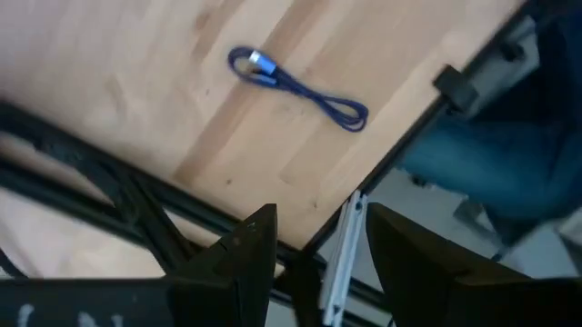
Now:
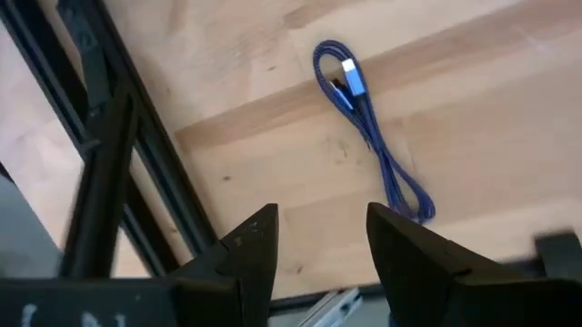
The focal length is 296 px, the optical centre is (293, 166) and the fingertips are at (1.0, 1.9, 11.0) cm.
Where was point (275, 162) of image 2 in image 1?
[252, 148]
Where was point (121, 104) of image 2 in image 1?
[131, 182]
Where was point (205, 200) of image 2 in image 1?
[225, 207]
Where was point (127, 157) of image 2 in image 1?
[168, 220]
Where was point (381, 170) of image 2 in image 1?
[319, 106]
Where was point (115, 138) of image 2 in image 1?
[150, 212]
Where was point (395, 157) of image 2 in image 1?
[322, 92]
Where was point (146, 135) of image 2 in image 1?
[162, 193]
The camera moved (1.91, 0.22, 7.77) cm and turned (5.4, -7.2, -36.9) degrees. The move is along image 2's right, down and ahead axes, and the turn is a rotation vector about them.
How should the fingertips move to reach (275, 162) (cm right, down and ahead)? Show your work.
In image 1: (252, 148)
Lens distortion: small
Without the rotation = (252, 148) rotated by (-5.4, 7.2, 36.9) degrees = (297, 165)
Parallax in x = 297 - 275 = 22 px
Pixels from centre = 297 - 293 = 4 px
Depth = (focal length * move right - pixels from centre * move ahead) / parallax = (296 * 1.91 - 4 * 7.77) / 22 = (565.36 - 31.08) / 22 = 534.28 / 22 = 24.3 cm
Right of the camera = (x - centre x) * depth / focal length = (275 - 293) * 24.3 / 296 = -1.5 cm
Down from the camera = (y - centre y) * depth / focal length = (162 - 166) * 24.3 / 296 = -0.3 cm
From the fingertips = (right, down, depth) - fingertips = (-1.5, -0.3, 24.3) - (1.0, 1.9, 11.0) = (-2.5, -2.2, 13.3) cm
Between the fingers? no
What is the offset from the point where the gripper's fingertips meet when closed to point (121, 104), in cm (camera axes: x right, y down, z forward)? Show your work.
In image 1: (131, 182)
Lens distortion: small
Without the rotation = (131, 182) rotated by (-5.4, 7.2, 36.9) degrees = (188, 123)
Parallax in x = 188 - 121 = 67 px
Pixels from centre = 188 - 293 = -105 px
Depth = (focal length * move right - pixels from centre * move ahead) / parallax = (296 * 1.91 - (-105) * 7.77) / 67 = (565.36 - (-815.85)) / 67 = 1381.21 / 67 = 20.6 cm
Right of the camera ~ -12.1 cm
Down from the camera ~ -4.4 cm
From the fingertips = (right, down, depth) - fingertips = (-12.1, -4.4, 20.6) - (1.0, 1.9, 11.0) = (-13.1, -6.3, 9.6) cm
Between the fingers? no
